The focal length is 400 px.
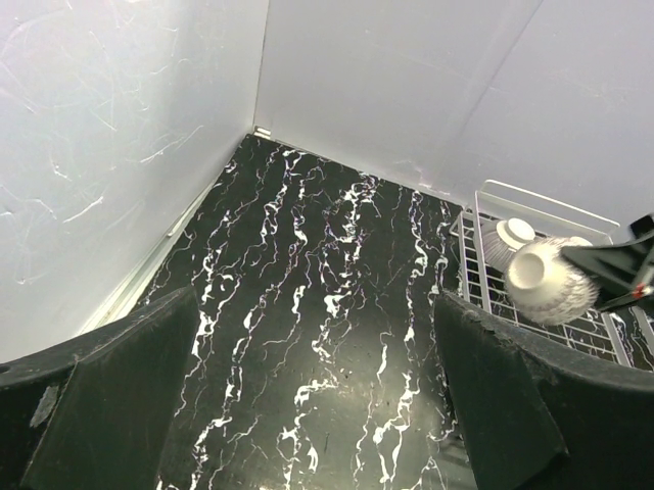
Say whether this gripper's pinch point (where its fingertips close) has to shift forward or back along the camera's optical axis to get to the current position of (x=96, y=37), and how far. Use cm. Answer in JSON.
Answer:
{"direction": "forward", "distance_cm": 20.3}

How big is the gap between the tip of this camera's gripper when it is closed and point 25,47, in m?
0.31

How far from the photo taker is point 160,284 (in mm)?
559

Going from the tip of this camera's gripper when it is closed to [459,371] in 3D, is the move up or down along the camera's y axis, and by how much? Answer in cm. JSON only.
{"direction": "down", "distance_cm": 2.0}

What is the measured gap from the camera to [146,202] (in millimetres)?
557

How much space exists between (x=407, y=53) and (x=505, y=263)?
0.40 meters

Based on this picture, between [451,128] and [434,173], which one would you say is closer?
[451,128]

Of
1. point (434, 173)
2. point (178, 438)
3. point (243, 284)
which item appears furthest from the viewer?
point (434, 173)

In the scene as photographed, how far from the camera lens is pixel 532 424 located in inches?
3.36

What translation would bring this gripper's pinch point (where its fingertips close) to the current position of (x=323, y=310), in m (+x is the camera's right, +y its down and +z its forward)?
(0.007, 0.074, 0.445)

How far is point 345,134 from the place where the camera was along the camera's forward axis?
0.82 metres

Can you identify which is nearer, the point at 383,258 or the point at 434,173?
the point at 383,258

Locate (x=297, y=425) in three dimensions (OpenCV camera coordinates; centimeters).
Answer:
(-2.6, 21.4, 48.0)

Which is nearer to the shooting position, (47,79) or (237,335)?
(47,79)

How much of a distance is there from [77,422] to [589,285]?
1.720 feet

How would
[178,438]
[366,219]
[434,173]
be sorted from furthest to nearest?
[434,173] > [366,219] > [178,438]

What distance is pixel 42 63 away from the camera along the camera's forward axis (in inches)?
12.25

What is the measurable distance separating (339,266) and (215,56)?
1.213 ft

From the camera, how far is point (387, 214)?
0.77 meters

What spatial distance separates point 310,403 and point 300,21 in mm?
626

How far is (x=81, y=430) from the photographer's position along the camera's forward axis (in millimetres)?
72

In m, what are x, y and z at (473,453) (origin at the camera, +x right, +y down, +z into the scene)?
(0.044, 0.060, 0.114)

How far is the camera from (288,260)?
0.64m

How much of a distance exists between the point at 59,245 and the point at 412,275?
1.672ft

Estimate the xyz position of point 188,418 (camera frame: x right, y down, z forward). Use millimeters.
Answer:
(-150, 195, 456)

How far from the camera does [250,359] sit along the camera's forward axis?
519 mm

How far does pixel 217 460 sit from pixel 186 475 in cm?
3.3
